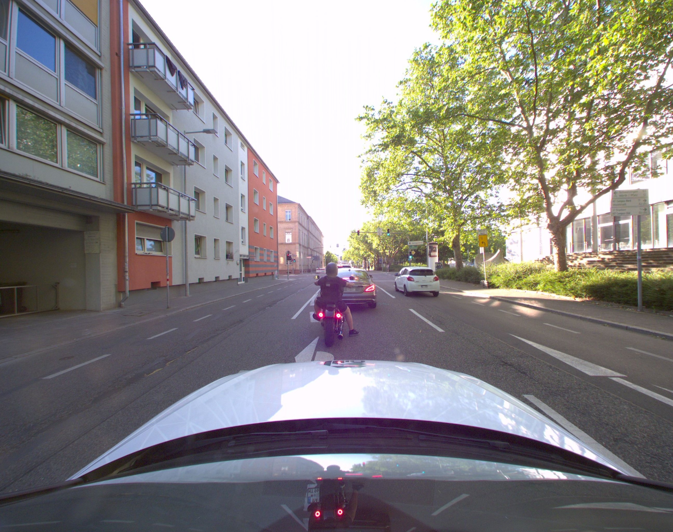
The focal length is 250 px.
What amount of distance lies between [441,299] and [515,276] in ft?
16.8

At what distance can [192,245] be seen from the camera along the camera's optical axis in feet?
46.3

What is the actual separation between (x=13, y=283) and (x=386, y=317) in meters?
12.8

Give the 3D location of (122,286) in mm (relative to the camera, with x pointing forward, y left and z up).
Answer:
(9643, 8378, -824)

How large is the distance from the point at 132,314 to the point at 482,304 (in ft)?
41.6

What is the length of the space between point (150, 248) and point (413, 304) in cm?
1194

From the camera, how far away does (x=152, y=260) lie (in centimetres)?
1114

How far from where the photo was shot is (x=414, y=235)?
49.5 meters

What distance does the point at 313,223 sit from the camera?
69247 millimetres

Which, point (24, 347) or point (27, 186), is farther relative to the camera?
point (27, 186)

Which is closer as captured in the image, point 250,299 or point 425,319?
point 425,319

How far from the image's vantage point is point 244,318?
25.9 ft

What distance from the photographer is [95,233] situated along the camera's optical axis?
9.01m

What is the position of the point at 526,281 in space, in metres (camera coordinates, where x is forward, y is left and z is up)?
(12.18, -8.96, -0.83)

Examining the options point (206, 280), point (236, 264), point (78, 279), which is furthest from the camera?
point (236, 264)

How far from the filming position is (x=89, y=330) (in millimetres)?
6622

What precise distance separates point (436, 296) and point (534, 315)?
15.3 feet

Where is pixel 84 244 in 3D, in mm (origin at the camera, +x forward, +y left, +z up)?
(9169, 9348, 726)

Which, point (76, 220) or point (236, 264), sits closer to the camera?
point (76, 220)

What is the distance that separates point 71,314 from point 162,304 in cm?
264

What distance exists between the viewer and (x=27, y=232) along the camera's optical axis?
9199 mm

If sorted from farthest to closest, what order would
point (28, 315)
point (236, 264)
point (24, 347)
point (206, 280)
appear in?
1. point (236, 264)
2. point (206, 280)
3. point (28, 315)
4. point (24, 347)

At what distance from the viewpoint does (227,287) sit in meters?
18.3
